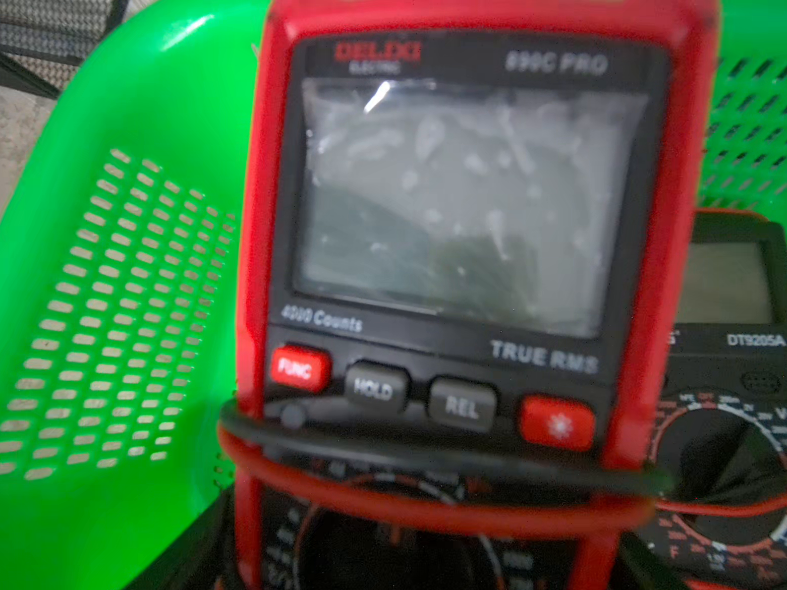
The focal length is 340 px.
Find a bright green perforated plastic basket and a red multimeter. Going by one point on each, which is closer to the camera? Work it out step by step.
Bright green perforated plastic basket: at (85, 379), depth ≈ 15.3 cm
Red multimeter: at (478, 141), depth ≈ 6.0 cm
Comparison: 6.0 < 15.3
Answer: red multimeter
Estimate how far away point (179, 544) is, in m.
0.065
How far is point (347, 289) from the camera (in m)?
0.065
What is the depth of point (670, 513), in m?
0.129
